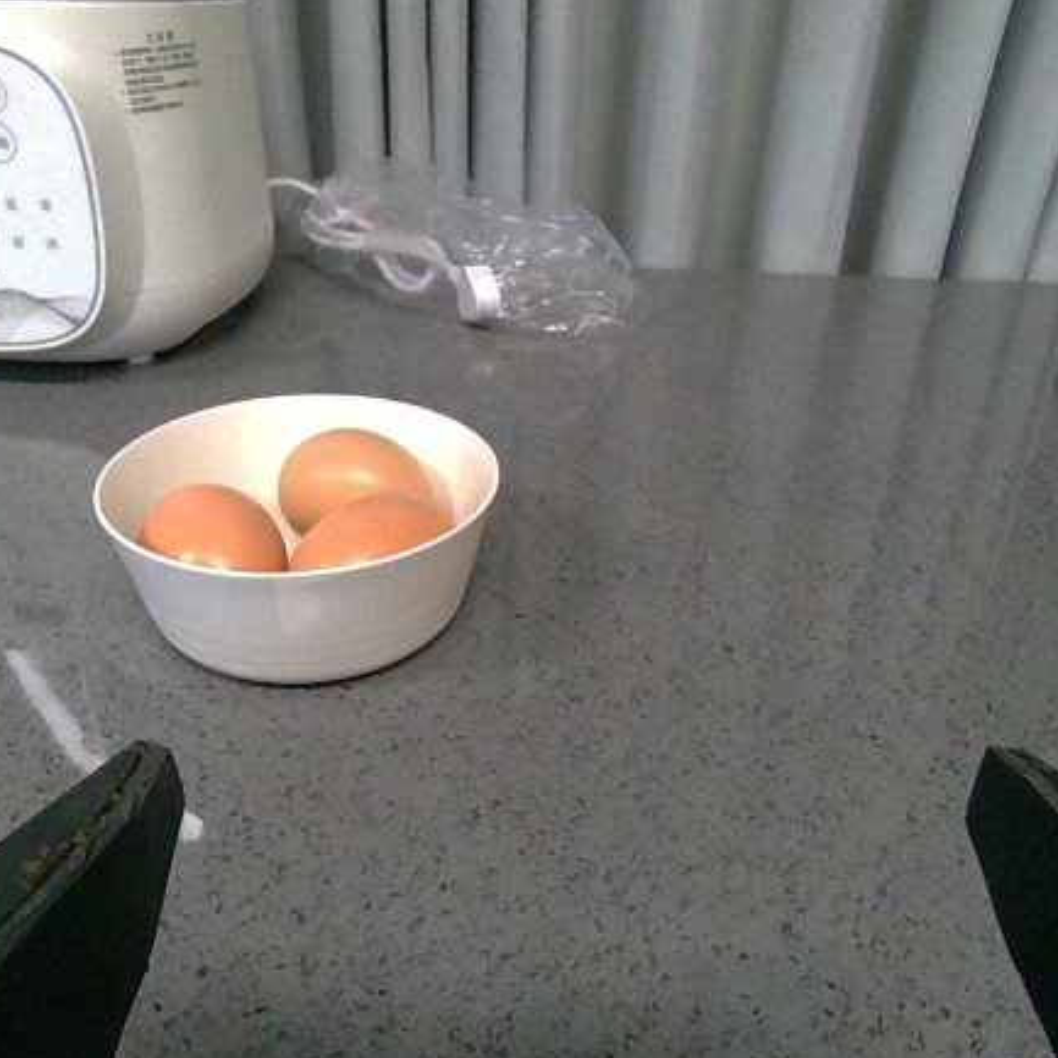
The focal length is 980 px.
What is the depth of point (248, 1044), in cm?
18.7
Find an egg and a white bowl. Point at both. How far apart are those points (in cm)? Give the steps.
Egg: at (208, 524), depth ≈ 27.6 cm
White bowl: at (294, 626), depth ≈ 25.6 cm
Difference in the image plane ≈ 3.9 cm
Depth difference = 27.6 − 25.6 = 2.0 cm
Straight-line distance = √(difference in the image plane² + depth difference²) = √(3.9² + 2.0²) = 4.4 cm
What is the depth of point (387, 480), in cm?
30.9
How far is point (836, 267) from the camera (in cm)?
69.9
